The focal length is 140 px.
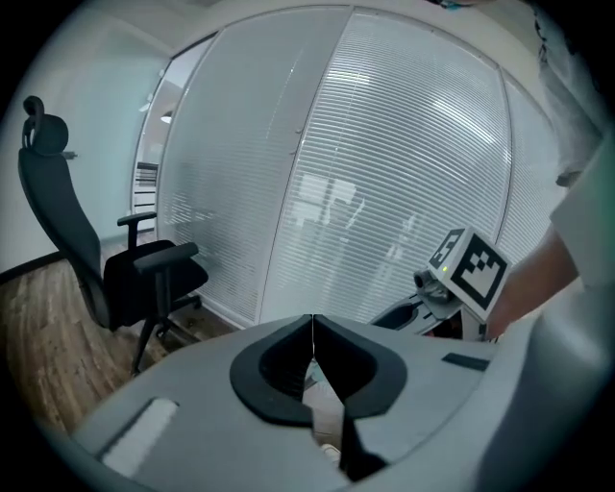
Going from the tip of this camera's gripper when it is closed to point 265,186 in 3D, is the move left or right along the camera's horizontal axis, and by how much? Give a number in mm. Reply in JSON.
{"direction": "left", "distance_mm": 210}

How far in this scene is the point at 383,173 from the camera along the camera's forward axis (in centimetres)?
51.8

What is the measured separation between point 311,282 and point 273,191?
0.460m

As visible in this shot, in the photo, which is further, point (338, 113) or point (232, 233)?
point (232, 233)

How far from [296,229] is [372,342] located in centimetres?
60.0

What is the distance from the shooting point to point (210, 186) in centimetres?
69.8

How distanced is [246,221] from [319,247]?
389mm

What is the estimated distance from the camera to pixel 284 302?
0.739 meters

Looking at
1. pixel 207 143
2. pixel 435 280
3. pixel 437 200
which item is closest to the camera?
pixel 435 280

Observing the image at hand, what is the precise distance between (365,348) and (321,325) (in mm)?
42

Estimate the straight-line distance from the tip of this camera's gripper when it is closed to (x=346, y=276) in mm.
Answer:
563

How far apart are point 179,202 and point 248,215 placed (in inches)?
24.02

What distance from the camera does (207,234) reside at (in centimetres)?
77.5

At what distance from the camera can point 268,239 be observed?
680 millimetres

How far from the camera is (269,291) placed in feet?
2.441

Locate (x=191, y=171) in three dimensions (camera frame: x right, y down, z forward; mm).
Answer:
(-735, -461, 703)

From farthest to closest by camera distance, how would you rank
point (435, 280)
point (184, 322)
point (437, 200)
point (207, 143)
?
1. point (184, 322)
2. point (207, 143)
3. point (437, 200)
4. point (435, 280)

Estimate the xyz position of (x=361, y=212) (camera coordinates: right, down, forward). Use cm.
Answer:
(21.8, -13.4, 57.2)

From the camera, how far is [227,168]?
65.4 centimetres

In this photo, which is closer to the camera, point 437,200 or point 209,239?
point 437,200

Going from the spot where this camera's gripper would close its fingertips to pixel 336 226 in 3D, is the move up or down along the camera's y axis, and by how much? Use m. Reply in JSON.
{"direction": "up", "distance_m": 0.133}

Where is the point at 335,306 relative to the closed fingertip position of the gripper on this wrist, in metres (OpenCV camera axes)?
(0.125, 0.251, 0.573)

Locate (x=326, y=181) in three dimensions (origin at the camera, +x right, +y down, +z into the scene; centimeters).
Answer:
(7.1, -26.7, 57.3)

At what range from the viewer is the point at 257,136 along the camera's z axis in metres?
0.584

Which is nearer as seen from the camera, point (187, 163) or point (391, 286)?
point (391, 286)

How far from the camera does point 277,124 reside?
552 millimetres

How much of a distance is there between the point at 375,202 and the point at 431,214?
0.864 ft
